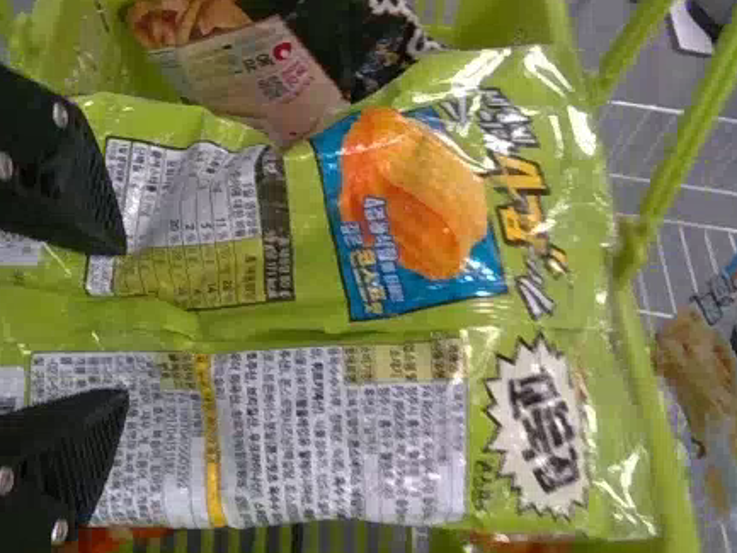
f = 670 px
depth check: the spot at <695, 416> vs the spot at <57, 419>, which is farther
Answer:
the spot at <695, 416>
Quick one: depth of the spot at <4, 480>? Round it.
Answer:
12 centimeters
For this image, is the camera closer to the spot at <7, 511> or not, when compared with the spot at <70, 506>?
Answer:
yes
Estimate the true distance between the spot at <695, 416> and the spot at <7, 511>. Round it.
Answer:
47 centimeters
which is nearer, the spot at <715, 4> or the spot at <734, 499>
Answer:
the spot at <734, 499>
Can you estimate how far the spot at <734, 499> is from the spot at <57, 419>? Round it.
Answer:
44 centimeters
